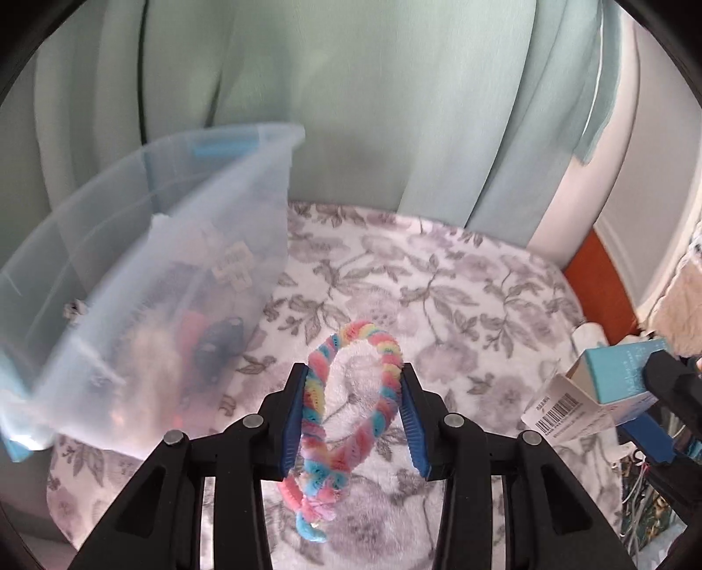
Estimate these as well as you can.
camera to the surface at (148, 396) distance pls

about 10.2 centimetres

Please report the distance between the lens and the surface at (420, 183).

about 33.2 centimetres

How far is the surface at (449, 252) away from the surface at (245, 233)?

about 28.3 centimetres

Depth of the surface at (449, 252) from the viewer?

about 35.9 centimetres

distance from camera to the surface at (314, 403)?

about 10.4 centimetres

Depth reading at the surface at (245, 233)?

about 17.7 centimetres

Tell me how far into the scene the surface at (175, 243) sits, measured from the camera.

about 9.0 centimetres

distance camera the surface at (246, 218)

about 16.9 centimetres

